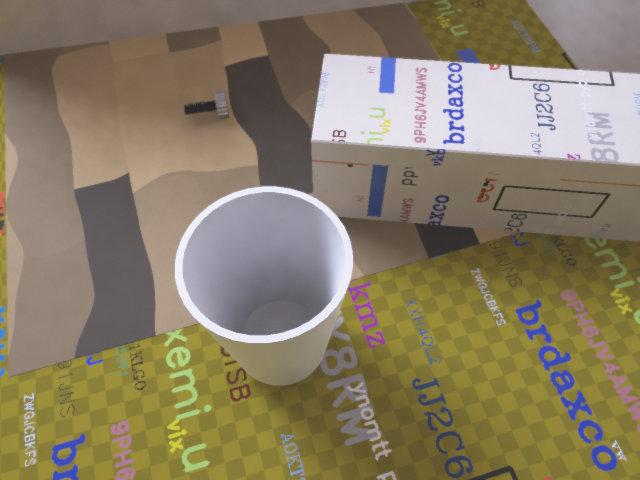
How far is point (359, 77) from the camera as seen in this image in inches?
11.99

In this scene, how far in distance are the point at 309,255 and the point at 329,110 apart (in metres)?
0.083

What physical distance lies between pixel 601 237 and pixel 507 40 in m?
0.183

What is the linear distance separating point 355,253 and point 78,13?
278mm

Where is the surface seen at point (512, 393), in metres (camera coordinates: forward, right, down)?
(0.284, 0.101, 0.080)

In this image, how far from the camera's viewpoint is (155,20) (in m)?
0.421

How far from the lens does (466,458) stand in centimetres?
26.8

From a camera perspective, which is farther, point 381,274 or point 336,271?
point 381,274

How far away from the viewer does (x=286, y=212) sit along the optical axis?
0.245 metres

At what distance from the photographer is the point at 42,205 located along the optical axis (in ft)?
1.142

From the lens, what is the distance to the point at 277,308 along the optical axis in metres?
0.305

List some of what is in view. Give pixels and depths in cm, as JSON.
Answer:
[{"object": "bolt", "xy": [210, 106], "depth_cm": 37.6}]

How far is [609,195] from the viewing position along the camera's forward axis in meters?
0.294

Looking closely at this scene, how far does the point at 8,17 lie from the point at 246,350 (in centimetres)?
33.9

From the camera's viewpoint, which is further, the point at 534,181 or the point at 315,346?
the point at 534,181

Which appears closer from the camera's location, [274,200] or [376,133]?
[274,200]

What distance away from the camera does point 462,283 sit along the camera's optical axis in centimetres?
31.7

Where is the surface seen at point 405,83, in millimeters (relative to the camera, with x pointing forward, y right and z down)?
(302, 47, -87)
